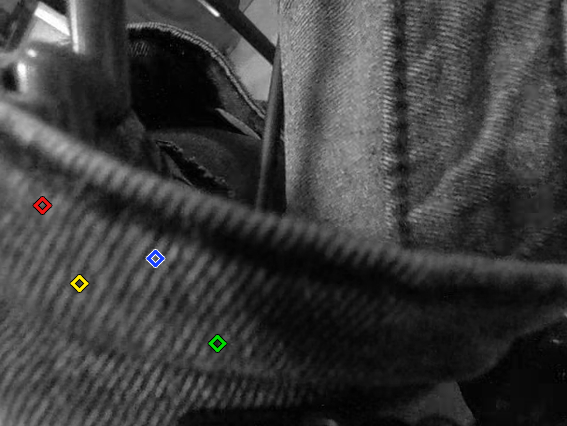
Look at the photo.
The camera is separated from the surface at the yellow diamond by 2.7 in.
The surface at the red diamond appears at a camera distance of 2.6 in.
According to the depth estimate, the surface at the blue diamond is 2.8 in from the camera.
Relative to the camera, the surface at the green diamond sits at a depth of 2.9 in.
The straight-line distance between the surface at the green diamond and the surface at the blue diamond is 0.9 in.
